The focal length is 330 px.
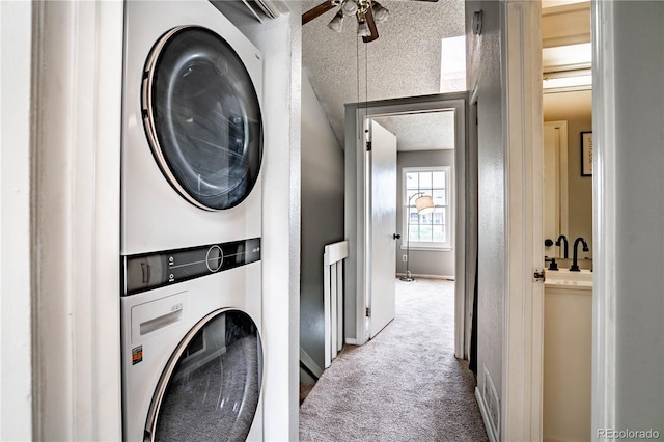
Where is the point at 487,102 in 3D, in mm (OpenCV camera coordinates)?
(878, -672, 1858)

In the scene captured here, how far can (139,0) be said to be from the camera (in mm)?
714

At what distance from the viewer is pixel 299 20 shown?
4.50ft

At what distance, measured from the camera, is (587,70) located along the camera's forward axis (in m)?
1.82

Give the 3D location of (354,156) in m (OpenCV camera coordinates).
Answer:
(0.21, -0.60, 3.03)

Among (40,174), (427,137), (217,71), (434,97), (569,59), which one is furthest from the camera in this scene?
(427,137)

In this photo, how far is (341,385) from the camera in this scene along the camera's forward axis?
224cm

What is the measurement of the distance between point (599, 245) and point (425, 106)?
2.67 metres

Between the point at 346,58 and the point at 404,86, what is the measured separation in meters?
0.59

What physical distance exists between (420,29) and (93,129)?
262 cm

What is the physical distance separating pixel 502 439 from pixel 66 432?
1622mm

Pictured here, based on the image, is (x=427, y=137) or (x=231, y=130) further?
(x=427, y=137)

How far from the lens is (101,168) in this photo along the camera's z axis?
54 cm

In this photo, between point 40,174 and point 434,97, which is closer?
point 40,174

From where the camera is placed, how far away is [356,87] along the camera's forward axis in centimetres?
303

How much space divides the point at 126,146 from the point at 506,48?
148cm

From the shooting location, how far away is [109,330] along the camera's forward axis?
0.57 metres

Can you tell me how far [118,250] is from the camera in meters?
0.59

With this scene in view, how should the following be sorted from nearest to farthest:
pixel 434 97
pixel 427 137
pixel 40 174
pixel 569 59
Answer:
1. pixel 40 174
2. pixel 569 59
3. pixel 434 97
4. pixel 427 137

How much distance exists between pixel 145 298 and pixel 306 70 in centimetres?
264

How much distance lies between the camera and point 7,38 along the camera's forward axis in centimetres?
44

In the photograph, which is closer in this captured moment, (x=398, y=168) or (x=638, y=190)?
(x=638, y=190)

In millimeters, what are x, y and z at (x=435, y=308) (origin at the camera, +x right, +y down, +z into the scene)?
(1271, 1079, 4043)
